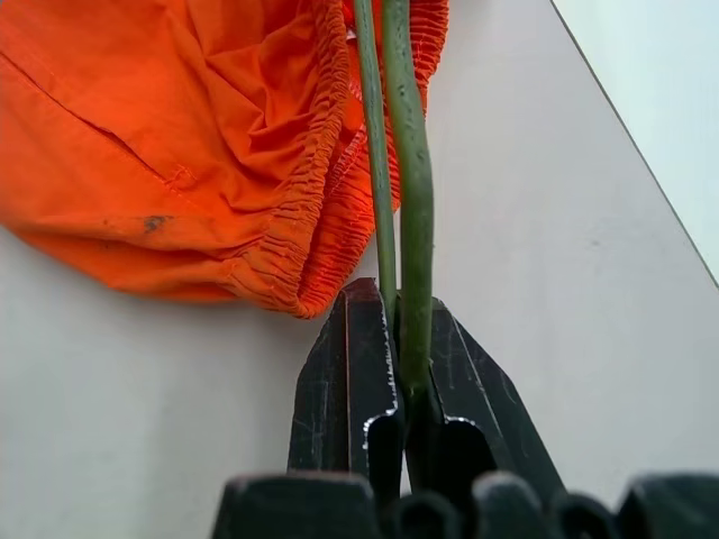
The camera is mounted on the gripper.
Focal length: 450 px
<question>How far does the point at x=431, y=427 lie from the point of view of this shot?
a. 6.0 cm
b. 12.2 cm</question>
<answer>a</answer>
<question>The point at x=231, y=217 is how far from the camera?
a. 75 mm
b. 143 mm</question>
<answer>b</answer>
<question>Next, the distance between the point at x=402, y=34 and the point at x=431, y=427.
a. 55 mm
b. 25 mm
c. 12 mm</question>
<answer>a</answer>
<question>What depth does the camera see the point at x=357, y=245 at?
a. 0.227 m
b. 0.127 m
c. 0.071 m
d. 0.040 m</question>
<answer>b</answer>
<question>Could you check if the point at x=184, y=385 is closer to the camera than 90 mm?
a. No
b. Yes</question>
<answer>a</answer>
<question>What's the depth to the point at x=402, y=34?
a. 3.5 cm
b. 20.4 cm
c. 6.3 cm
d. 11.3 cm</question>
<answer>c</answer>
